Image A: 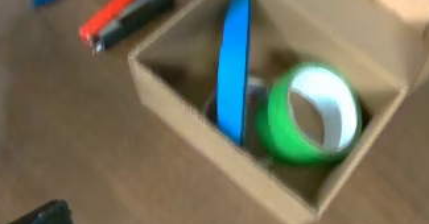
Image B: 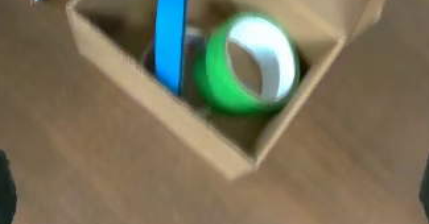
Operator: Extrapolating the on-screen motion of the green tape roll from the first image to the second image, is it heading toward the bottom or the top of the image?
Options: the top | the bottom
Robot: the top
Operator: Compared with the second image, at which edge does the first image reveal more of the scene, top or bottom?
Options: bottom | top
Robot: top
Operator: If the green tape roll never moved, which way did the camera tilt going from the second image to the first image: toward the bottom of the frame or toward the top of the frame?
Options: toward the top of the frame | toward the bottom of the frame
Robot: toward the top of the frame
